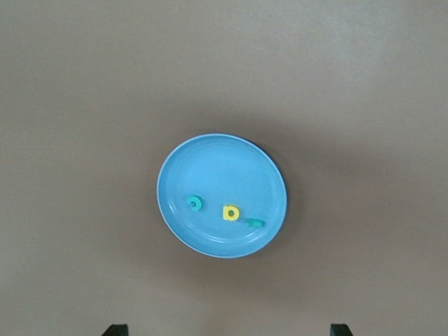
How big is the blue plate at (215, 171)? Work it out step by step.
True span ~ 19.8 cm
Opposite edges: (175, 149), (268, 242)
Span in the image = sqrt((268 - 175)**2 + (242 - 149)**2) = 132 px
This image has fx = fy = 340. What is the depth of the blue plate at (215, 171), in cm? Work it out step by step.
Distance from the camera = focal length * true span / span in the image = 340 * 19.8 / 132 = 51.0 cm
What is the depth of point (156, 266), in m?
0.60
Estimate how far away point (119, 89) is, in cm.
49.6
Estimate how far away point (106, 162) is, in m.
0.54
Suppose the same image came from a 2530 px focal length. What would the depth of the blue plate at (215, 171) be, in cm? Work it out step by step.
Distance from the camera = focal length * true span / span in the image = 2530 * 19.8 / 132 = 379.5 cm
